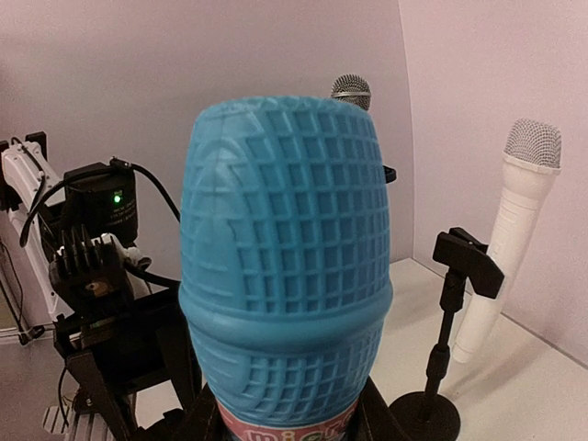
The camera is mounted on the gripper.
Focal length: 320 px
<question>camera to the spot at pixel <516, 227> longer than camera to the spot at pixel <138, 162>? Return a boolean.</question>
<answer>False</answer>
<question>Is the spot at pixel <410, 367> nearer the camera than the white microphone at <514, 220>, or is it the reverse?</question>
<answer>The white microphone at <514, 220></answer>
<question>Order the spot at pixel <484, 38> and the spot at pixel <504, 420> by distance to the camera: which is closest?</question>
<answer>The spot at pixel <504, 420></answer>
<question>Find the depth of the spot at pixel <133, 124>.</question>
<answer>0.557 m</answer>
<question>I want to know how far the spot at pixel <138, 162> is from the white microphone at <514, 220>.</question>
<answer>0.620 m</answer>
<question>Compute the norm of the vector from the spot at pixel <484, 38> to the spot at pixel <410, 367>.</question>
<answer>0.618 m</answer>
